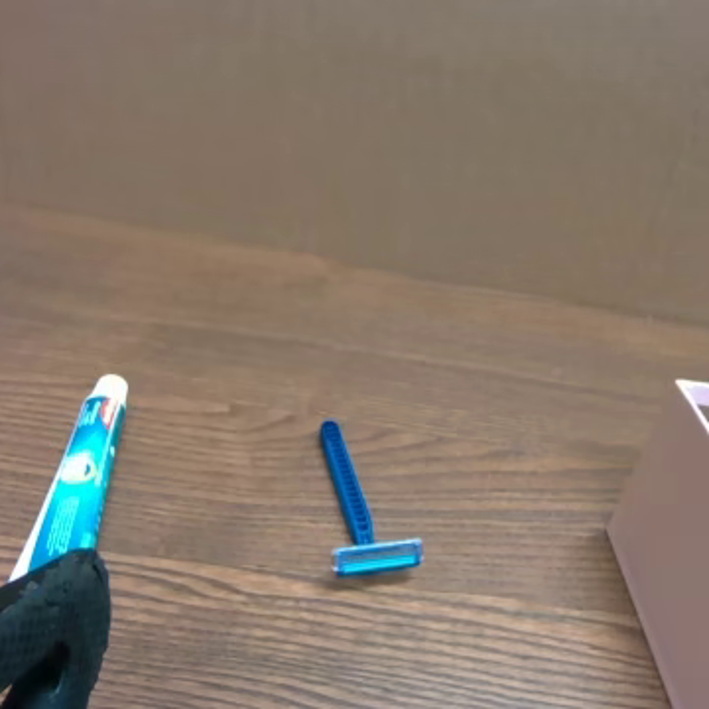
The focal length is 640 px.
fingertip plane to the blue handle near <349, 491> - 20 centimeters
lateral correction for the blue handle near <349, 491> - left
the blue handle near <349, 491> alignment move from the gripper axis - 4 centimeters left, 14 centimeters down
